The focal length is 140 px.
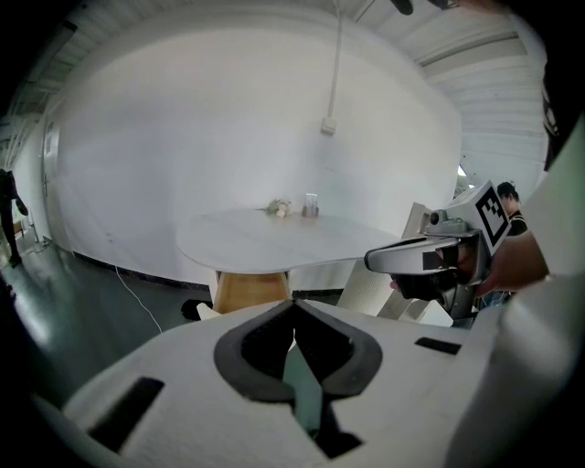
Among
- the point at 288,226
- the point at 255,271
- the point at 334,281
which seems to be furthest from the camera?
the point at 334,281

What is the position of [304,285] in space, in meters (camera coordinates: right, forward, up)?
(0.133, 1.180, -0.468)

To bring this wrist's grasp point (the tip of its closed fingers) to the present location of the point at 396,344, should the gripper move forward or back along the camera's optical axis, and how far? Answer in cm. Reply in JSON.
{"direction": "back", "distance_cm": 6.6}

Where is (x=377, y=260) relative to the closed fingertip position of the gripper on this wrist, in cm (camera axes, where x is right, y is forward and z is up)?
(8.8, 2.6, 2.4)

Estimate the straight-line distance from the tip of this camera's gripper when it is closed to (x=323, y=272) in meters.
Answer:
1.131

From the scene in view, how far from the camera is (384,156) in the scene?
85.6 cm

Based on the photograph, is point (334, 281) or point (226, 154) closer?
point (226, 154)

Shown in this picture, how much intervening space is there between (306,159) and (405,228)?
1.148m

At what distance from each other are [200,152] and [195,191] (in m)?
0.242

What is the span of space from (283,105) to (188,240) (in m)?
0.881

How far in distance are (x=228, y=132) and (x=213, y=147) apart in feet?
0.397

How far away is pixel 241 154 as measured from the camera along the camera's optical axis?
719 millimetres

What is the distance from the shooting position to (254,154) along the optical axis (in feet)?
2.404

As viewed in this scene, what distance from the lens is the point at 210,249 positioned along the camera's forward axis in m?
0.356

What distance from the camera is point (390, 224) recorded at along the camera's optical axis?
107.1 cm

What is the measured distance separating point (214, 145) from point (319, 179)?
67.7cm

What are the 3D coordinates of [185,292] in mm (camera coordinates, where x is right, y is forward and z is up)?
(-929, 999, -524)

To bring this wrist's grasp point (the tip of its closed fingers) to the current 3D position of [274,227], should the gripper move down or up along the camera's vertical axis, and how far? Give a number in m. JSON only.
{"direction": "up", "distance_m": 0.079}

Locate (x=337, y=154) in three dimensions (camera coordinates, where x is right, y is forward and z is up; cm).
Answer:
(31.3, 80.6, 51.2)

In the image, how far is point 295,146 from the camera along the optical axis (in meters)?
0.753

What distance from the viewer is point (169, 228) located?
79.0 cm

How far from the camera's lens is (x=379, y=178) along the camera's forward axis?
35.79 inches

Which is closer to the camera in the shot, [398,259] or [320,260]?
[398,259]

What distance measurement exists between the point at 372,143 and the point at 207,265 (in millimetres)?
1192

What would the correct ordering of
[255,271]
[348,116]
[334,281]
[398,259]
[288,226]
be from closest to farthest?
[398,259]
[255,271]
[288,226]
[348,116]
[334,281]

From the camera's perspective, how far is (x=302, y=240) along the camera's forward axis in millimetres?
502

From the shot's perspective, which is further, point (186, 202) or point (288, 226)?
point (186, 202)
